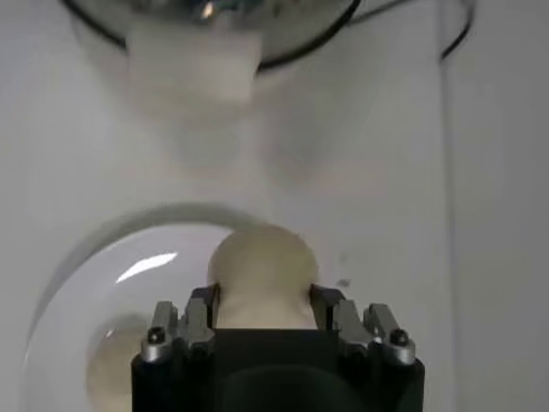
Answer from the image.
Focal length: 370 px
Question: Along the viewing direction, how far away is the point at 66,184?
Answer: ~403 millimetres

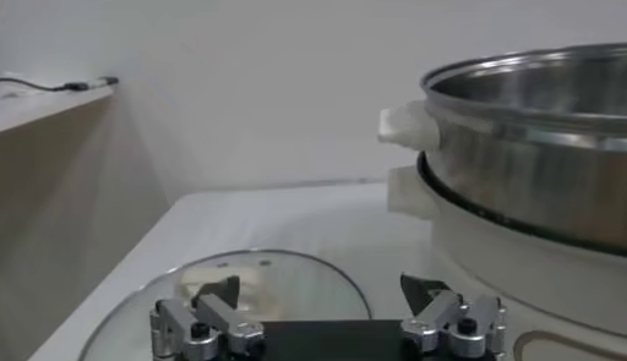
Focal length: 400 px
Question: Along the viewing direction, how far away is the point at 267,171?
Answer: ~722 millimetres

